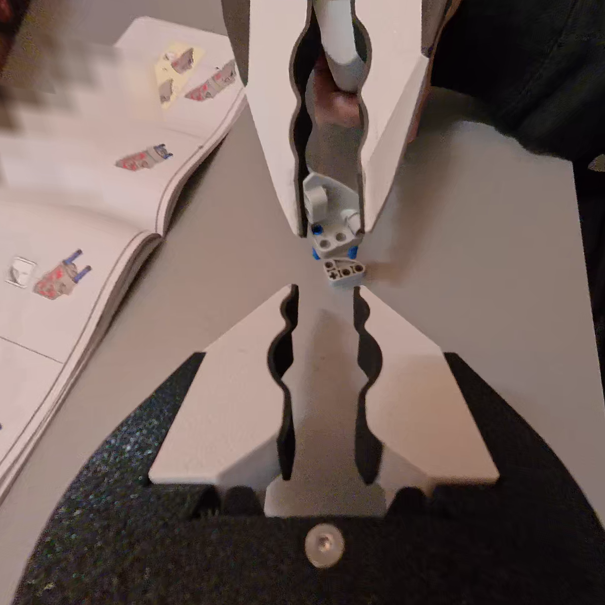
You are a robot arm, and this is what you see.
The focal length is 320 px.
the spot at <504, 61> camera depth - 198 mm.
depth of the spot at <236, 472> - 63 mm.
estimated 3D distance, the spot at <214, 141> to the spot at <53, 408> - 194 mm.
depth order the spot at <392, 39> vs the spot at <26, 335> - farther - The spot at <26, 335>.
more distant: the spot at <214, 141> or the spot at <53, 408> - The spot at <214, 141>.
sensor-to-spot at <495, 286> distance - 188 mm.
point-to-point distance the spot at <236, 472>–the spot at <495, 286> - 186 mm.
